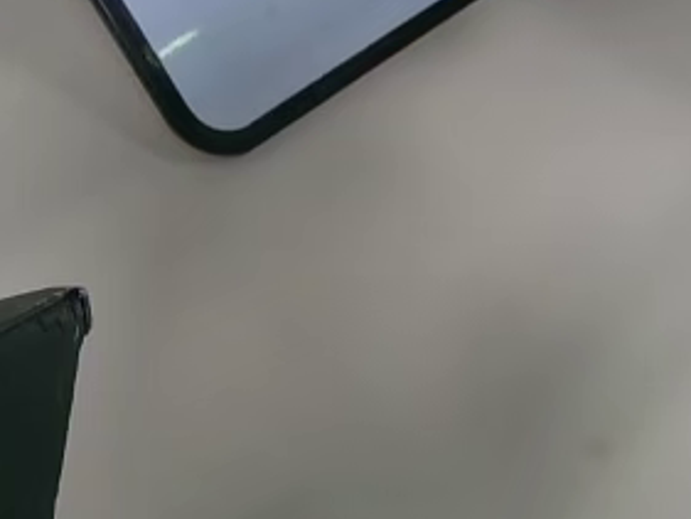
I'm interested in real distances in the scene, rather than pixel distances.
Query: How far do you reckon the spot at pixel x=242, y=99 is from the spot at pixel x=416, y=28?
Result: Close to 0.04 metres.
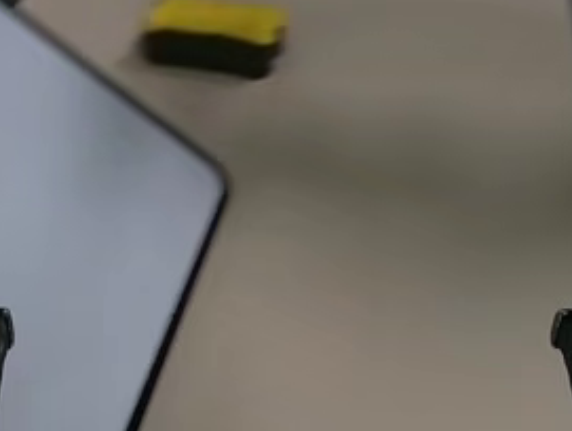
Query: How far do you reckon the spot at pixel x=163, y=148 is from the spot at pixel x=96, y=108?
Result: Close to 0.03 metres.
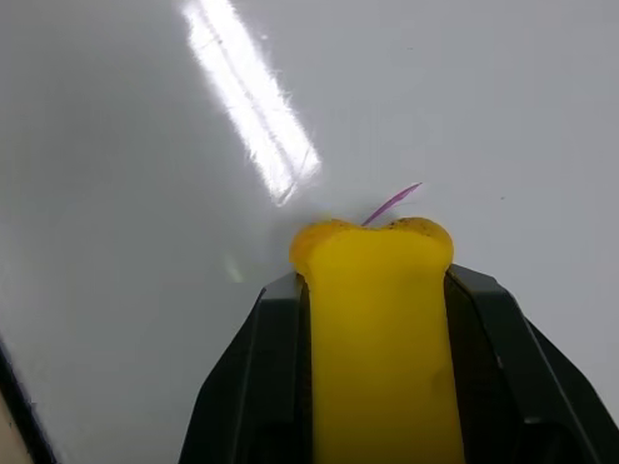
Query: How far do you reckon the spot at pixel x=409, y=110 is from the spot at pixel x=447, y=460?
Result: Close to 0.08 metres.
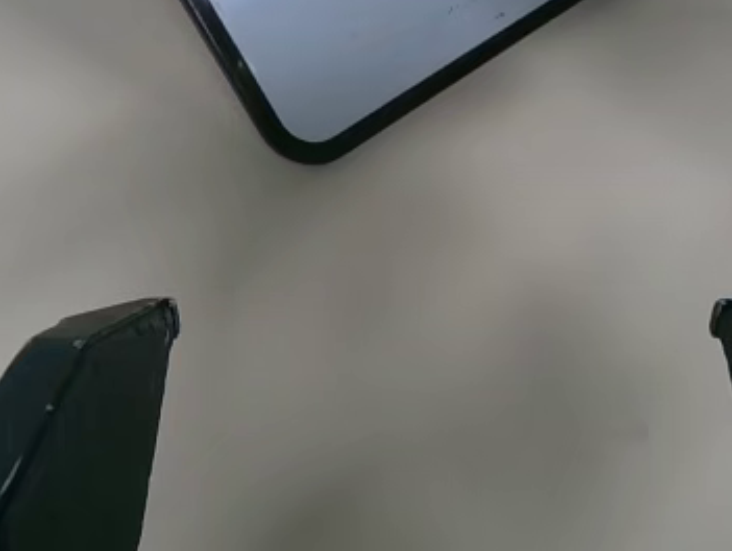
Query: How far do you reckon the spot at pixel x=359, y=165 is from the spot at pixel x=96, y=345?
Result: Close to 0.10 metres.
